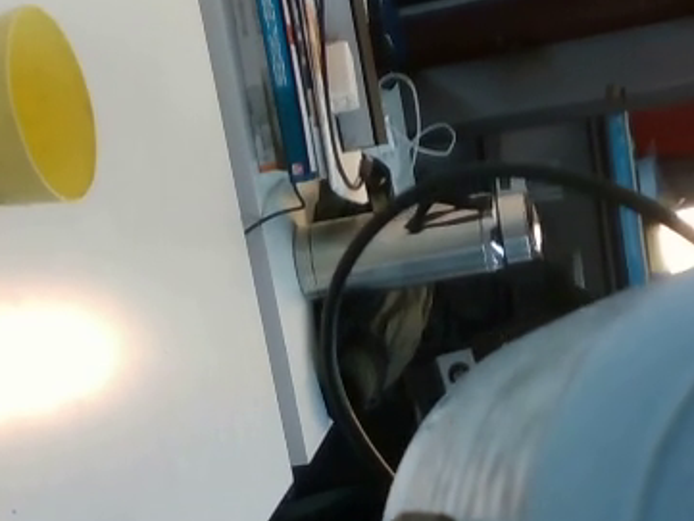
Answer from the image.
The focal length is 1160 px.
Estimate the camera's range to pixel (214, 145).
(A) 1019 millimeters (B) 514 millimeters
A
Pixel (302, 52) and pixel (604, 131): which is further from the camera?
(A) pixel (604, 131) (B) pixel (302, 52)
A
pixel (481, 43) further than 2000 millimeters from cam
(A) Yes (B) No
A
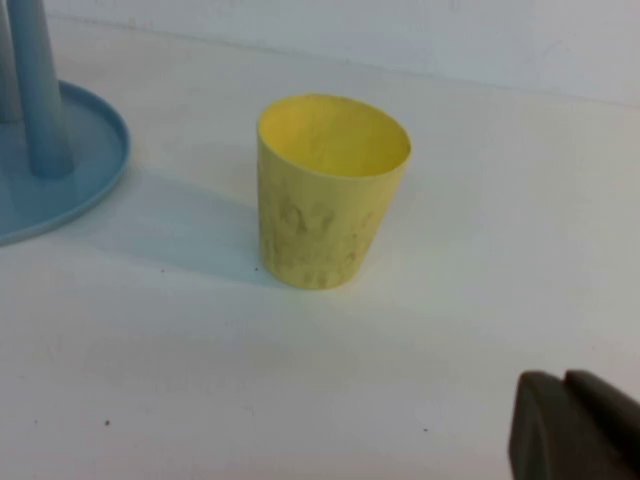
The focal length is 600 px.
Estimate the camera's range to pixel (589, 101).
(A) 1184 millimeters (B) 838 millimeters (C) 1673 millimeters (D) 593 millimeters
D
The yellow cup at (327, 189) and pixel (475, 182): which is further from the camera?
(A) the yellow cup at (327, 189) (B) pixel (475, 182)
B
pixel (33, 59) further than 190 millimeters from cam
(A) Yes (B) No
A
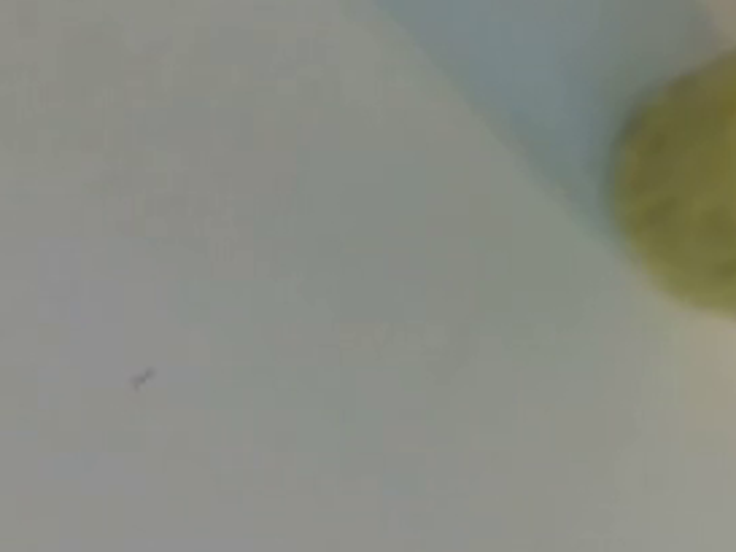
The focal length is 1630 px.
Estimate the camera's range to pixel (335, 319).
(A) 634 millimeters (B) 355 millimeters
B
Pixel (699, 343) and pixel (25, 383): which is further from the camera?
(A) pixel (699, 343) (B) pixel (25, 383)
A
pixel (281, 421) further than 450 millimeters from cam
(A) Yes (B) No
B
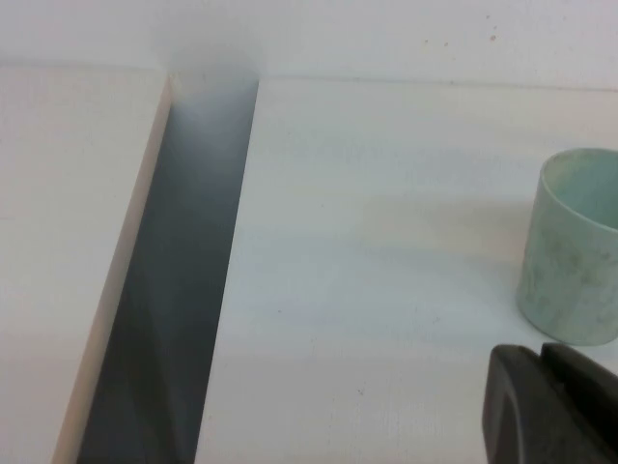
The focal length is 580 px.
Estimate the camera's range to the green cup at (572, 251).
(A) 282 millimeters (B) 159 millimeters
A
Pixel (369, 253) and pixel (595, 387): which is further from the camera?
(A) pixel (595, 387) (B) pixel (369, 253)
B
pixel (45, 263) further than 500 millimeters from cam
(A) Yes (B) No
B
